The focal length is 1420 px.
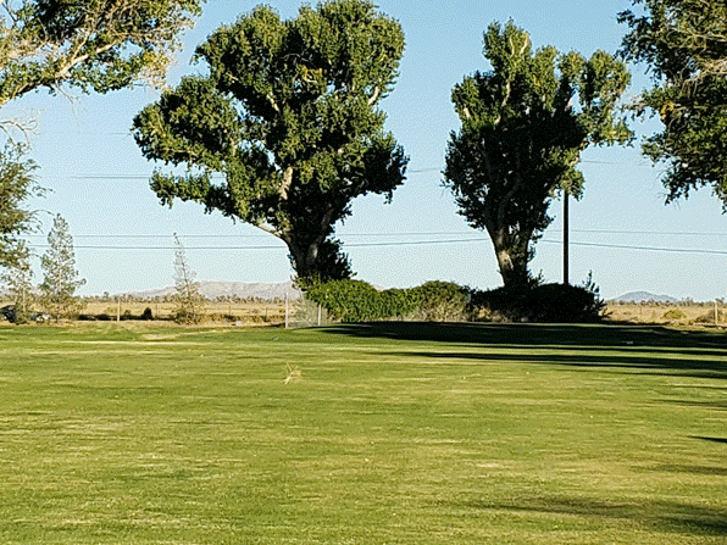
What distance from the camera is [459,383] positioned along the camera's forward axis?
22794mm

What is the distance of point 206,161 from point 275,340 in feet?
86.1

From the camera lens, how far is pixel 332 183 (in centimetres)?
6971

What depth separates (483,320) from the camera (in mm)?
67330

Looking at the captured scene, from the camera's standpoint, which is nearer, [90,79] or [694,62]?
[90,79]

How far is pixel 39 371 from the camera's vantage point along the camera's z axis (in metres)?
26.2

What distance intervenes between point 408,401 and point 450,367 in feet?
30.2

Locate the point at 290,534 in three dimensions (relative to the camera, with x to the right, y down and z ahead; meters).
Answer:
(-0.43, 1.55, 8.44)

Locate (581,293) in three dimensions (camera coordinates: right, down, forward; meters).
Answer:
(10.47, 1.00, 67.74)

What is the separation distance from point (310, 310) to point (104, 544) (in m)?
54.9

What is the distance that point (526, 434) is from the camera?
14.4 metres

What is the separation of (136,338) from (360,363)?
17.4 metres

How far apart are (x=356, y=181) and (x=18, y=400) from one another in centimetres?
5260

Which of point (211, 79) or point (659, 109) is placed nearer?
point (659, 109)

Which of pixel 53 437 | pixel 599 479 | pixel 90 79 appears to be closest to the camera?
pixel 599 479

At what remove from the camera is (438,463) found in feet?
39.0

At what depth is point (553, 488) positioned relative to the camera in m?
10.4

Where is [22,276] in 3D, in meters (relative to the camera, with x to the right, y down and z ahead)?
(-13.88, 0.15, 59.03)

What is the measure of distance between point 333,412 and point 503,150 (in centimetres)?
5594

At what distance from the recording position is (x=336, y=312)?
63653mm

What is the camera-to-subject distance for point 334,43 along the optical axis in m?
70.3

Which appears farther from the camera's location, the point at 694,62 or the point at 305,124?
the point at 305,124

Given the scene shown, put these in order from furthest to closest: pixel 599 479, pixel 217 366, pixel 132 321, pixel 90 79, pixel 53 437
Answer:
1. pixel 132 321
2. pixel 90 79
3. pixel 217 366
4. pixel 53 437
5. pixel 599 479
